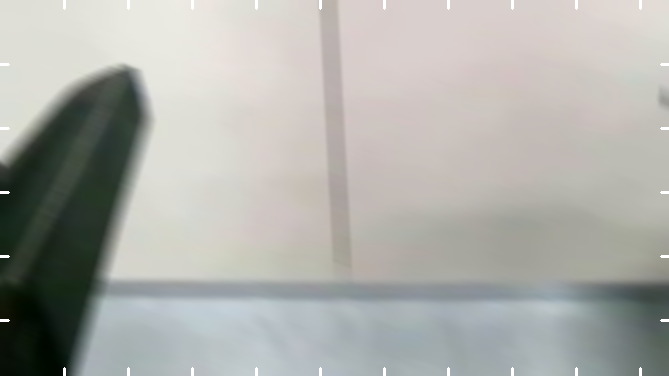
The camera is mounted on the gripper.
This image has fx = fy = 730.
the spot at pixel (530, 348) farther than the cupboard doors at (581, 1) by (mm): 305
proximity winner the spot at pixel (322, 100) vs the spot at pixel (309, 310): spot at pixel (322, 100)
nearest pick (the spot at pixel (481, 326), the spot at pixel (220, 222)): spot at pixel (220, 222)
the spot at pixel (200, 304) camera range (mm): 782
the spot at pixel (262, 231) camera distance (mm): 616
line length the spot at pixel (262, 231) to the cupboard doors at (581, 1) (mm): 319
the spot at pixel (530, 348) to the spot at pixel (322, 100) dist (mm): 387
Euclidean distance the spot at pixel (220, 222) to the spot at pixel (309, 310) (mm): 202
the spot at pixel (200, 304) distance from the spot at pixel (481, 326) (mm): 296
